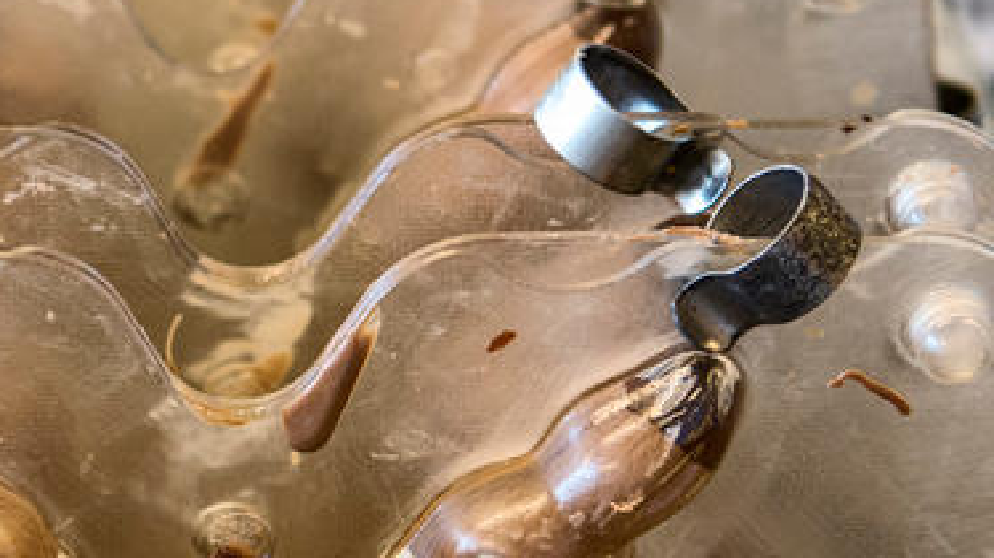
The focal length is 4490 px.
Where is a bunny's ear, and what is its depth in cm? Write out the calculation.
Position in the image: (641, 445)
Endpoints: (562, 514), (737, 365)
Apparent span = sqrt((737 - 562)^2 + (514 - 365)^2) = 230 px
Real span: about 3.2 cm
Distance = focal length * real span / apparent span = 4490 * 3.2 / 230 = 62.5 cm
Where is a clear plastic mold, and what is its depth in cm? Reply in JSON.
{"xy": [221, 530], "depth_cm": 65.6}
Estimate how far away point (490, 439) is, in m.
0.649
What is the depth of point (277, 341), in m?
0.677
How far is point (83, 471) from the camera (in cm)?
65.2
